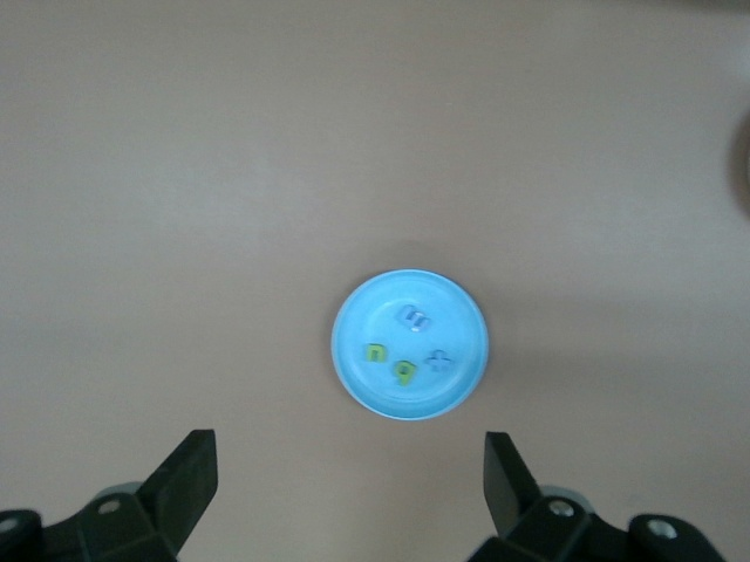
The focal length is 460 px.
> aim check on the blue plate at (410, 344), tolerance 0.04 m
nope
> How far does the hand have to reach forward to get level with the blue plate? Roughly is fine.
0.44 m
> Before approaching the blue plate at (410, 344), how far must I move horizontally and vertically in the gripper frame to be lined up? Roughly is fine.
right 0.05 m; down 0.06 m
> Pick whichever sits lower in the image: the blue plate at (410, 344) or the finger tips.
the finger tips
